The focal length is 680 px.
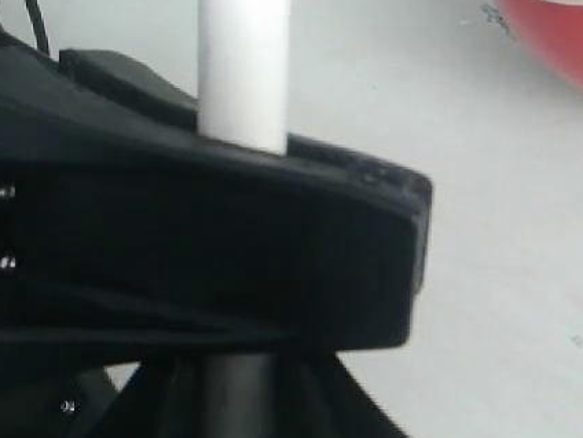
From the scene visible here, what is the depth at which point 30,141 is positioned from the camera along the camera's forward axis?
96 millimetres

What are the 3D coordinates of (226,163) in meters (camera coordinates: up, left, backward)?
(0.007, 0.009, -0.091)

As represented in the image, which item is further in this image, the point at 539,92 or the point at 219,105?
the point at 539,92

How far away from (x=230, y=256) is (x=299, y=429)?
2.4 cm

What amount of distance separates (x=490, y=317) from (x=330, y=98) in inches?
6.42

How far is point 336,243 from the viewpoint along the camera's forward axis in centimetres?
9.0

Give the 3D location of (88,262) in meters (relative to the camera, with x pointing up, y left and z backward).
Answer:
(-0.007, 0.030, -0.100)

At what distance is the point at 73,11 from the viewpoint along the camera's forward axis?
696mm

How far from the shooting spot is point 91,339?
102mm

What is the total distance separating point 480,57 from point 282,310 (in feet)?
0.89

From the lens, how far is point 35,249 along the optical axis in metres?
0.10

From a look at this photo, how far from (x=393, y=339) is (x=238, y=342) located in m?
0.02

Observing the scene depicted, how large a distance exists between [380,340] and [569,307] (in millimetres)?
205

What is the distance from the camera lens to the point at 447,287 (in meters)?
0.31

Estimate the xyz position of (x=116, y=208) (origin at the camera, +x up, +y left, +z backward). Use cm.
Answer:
(0.1, 2.5, -9.6)

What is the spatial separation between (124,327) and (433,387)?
0.23 metres

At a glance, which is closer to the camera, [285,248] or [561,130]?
[285,248]

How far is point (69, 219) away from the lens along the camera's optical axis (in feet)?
0.33

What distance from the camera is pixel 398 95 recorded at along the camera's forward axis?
36.4 cm

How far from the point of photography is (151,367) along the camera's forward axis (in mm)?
99

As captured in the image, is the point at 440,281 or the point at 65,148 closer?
the point at 65,148
